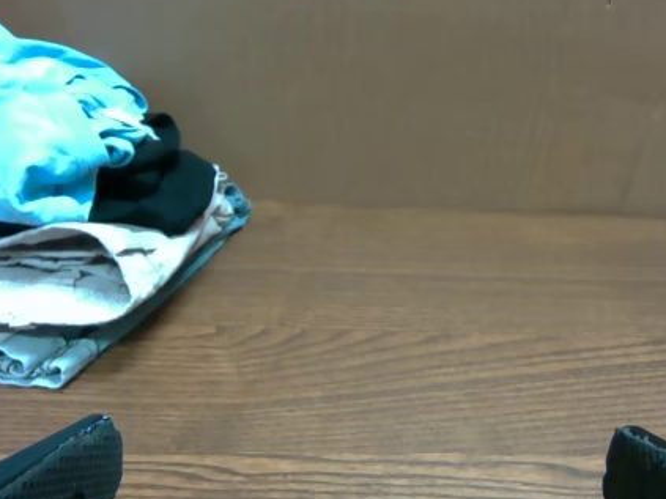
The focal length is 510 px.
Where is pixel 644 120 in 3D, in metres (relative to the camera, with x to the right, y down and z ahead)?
(0.362, -0.150, 0.571)

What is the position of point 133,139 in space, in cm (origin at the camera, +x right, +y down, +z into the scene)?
(-15.2, -8.4, 40.3)

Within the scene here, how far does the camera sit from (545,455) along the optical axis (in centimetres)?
29.8

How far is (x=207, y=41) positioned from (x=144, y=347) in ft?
1.039

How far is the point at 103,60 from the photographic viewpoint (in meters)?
0.539

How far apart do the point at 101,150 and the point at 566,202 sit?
52.1cm

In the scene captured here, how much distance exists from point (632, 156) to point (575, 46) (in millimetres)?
161

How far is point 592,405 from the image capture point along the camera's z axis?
33.6cm

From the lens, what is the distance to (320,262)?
49.8cm

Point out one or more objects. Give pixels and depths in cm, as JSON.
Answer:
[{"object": "brown cardboard wall", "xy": [523, 90], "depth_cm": 55.0}]

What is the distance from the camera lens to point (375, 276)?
0.477 meters

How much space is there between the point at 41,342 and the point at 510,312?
0.352 metres

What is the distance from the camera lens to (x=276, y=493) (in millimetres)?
273

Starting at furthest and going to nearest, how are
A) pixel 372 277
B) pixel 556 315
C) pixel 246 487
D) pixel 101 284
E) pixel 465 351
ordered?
pixel 372 277, pixel 556 315, pixel 465 351, pixel 101 284, pixel 246 487

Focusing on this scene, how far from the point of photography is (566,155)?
1.940 feet

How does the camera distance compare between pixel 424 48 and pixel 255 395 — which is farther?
pixel 424 48

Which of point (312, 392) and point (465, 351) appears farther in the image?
point (465, 351)

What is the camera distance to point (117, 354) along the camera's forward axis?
1.208 feet
